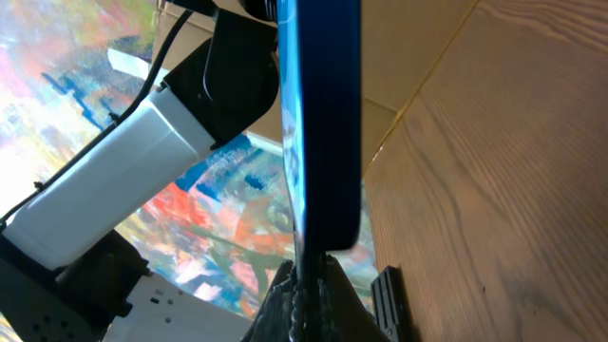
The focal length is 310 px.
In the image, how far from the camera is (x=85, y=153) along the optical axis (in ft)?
0.688

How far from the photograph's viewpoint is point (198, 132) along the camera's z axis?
0.645 ft

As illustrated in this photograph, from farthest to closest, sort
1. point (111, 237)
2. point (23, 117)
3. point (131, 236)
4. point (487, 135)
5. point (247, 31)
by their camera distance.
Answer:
point (131, 236)
point (23, 117)
point (487, 135)
point (111, 237)
point (247, 31)

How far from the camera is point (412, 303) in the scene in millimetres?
459

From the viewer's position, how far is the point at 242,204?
0.983 metres

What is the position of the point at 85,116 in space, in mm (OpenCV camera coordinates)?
(-615, -152, 873)

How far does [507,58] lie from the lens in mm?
451

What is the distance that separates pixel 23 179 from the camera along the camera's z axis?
3.355 ft

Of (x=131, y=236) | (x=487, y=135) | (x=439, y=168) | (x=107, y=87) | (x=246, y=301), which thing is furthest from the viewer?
(x=246, y=301)

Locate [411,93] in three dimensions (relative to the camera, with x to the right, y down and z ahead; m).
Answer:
(0.255, -0.175, 0.708)

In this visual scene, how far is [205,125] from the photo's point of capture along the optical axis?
19.6 cm

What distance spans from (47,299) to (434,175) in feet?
1.707

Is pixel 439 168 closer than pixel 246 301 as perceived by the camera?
Yes

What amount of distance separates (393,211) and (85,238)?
52.0 cm

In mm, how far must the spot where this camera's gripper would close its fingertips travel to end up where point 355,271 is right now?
1057

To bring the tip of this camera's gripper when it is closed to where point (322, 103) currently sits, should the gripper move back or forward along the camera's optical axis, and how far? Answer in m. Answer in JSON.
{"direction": "back", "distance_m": 0.043}

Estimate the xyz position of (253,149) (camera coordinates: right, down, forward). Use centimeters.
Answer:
(-13.4, -5.6, 86.7)

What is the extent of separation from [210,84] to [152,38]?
2.229 feet

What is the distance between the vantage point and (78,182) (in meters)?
0.208

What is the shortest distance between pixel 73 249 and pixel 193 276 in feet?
3.588

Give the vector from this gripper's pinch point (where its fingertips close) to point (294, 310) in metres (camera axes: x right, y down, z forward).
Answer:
(-0.001, -0.003, -0.025)

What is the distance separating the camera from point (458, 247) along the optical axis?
1.347 ft

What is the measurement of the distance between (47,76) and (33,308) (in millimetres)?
836

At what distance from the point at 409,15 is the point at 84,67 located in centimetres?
80.5

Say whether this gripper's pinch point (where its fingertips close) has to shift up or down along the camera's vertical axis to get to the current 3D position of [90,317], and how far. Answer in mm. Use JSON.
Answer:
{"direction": "down", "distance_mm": 87}

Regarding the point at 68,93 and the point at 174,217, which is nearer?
the point at 68,93
